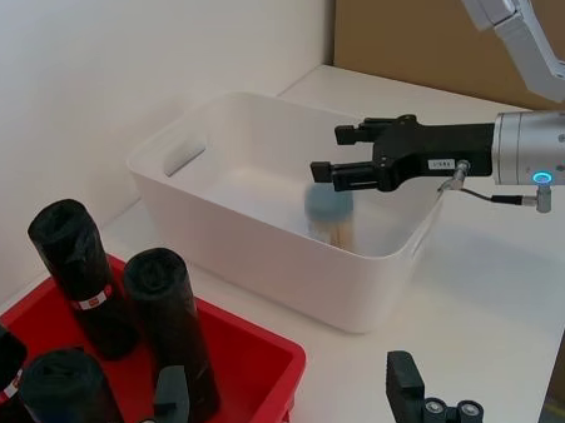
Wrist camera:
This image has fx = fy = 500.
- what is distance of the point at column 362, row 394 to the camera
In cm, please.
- ~41.8 cm.
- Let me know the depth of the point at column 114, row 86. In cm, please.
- ~54.2 cm.
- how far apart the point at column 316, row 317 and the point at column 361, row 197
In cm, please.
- ~18.2 cm.
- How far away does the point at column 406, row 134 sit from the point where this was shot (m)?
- ~0.432 m.
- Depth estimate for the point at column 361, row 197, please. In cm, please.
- ~59.2 cm.
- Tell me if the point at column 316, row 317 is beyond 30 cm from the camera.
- Yep.
